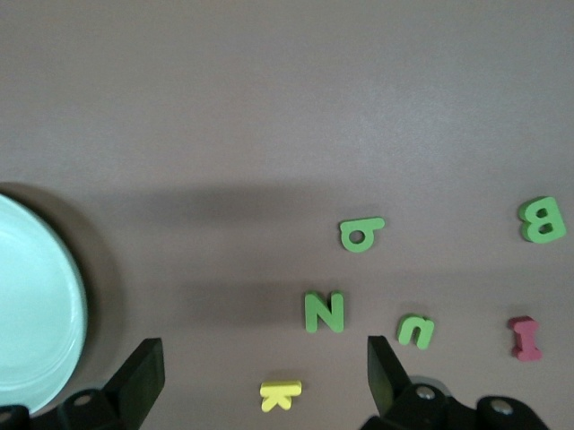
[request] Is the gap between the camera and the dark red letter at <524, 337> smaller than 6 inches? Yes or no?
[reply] no
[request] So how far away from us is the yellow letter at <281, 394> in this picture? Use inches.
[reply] roughly 10.8 inches
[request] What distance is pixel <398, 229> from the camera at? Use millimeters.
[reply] roughly 261 millimeters
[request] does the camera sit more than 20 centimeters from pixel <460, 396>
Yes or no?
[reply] yes
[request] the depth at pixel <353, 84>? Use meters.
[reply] roughly 0.250 meters
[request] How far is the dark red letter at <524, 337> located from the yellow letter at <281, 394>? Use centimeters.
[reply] roughly 19.0 centimeters
